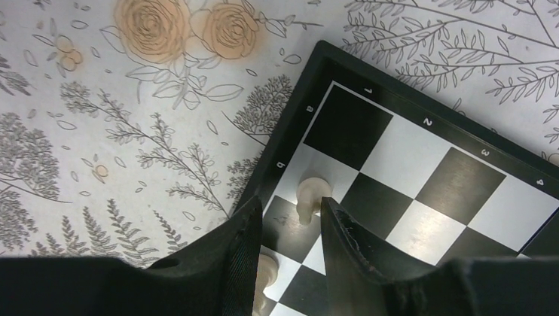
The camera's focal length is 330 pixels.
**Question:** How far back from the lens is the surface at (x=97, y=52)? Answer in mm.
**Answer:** approx. 176 millimeters

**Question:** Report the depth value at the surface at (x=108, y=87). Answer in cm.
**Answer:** approx. 18.2 centimeters

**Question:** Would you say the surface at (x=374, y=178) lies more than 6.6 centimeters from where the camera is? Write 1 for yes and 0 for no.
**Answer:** 1

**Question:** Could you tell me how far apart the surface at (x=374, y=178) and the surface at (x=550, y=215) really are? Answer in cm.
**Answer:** approx. 8.9 centimeters

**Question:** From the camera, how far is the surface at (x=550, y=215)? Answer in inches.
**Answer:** approx. 6.1 inches

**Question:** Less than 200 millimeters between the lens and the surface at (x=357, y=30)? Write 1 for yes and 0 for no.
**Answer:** 1

